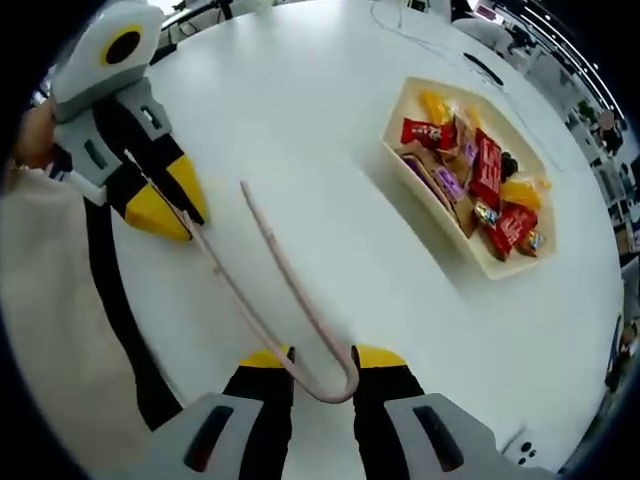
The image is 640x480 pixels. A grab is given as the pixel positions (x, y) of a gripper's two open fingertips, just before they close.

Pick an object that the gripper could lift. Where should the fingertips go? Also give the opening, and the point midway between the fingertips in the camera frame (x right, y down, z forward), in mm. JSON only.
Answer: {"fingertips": [[186, 244], [217, 232]], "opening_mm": 29, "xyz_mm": [-90, -7, 137]}

